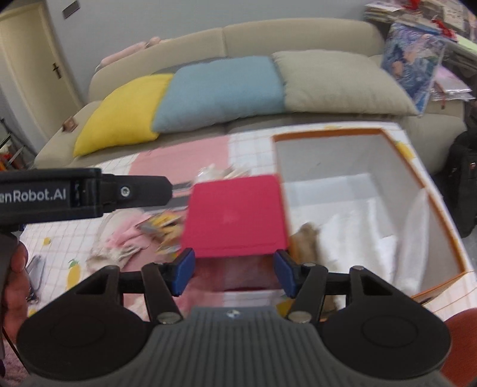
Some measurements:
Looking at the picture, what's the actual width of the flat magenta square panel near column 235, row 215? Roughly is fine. 12 centimetres
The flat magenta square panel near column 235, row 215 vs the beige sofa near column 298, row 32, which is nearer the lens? the flat magenta square panel
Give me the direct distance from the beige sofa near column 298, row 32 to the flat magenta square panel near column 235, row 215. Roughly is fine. 122 centimetres
